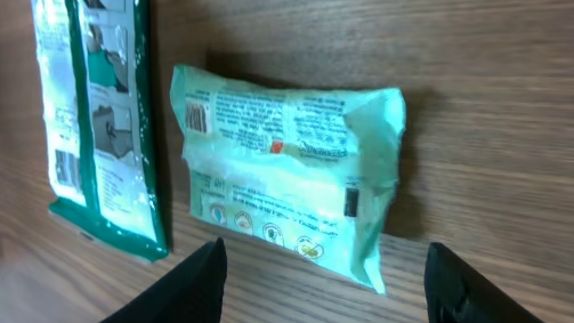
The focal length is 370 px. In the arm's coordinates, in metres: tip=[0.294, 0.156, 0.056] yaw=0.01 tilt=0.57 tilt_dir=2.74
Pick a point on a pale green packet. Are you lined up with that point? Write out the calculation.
Pale green packet: at (291, 153)
Going straight down, the gripper lands at: (402, 187)
Offset right in the picture ~ -0.041 m
Offset up in the picture ~ 0.012 m
Picture right, in the arm's axes = (cos(yaw), sin(yaw)) = (cos(0.01), sin(0.01)) = (1.000, 0.010)
Picture up, in the arm's axes = (-sin(yaw), cos(yaw)) = (-0.010, 1.000)
Move = offset right * picture right + offset up * picture up = -0.041 * (1.000, 0.010) + 0.012 * (-0.010, 1.000) = (-0.041, 0.012) m
Target = tip + move = (0.294, 0.156) + (-0.041, 0.012) = (0.253, 0.168) m
Length of the move = sqrt((-0.041)**2 + 0.012**2) = 0.043 m
Lined up (within 0.02 m)? 0.043 >= 0.02, so no
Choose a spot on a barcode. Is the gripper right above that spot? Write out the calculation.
Barcode: at (66, 160)
Going straight down, the gripper lands at: (402, 187)
Offset right in the picture ~ -0.270 m
Offset up in the picture ~ -0.034 m, after correcting for the viewing angle (in raw pixels, the point is above the landing spot)
Picture right, in the arm's axes = (cos(yaw), sin(yaw)) = (cos(0.01), sin(0.01)) = (1.000, 0.010)
Picture up, in the arm's axes = (-sin(yaw), cos(yaw)) = (-0.010, 1.000)
Move = offset right * picture right + offset up * picture up = -0.270 * (1.000, 0.010) + (-0.034) * (-0.010, 1.000) = (-0.270, -0.037) m
Target = tip + move = (0.294, 0.156) + (-0.270, -0.037) = (0.024, 0.119) m
Length of the move = sqrt((-0.270)**2 + (-0.037)**2) = 0.273 m
Lined up (within 0.02 m)? 0.273 >= 0.02, so no
